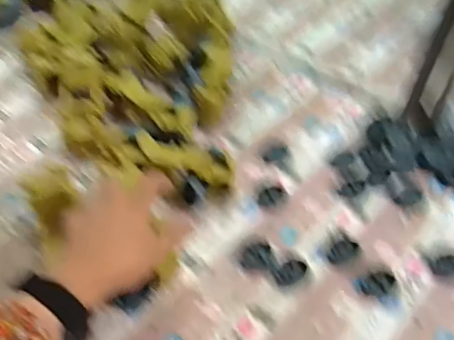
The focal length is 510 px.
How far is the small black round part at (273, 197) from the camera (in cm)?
61.2
